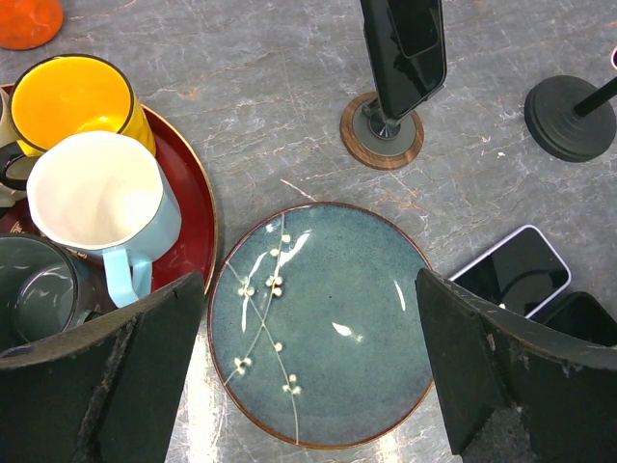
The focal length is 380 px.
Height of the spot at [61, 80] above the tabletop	7.9 centimetres
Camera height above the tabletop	36.0 centimetres
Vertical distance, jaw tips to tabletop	21.2 centimetres
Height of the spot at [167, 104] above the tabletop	0.0 centimetres
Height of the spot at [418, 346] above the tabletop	1.8 centimetres
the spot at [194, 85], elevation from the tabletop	0.0 centimetres
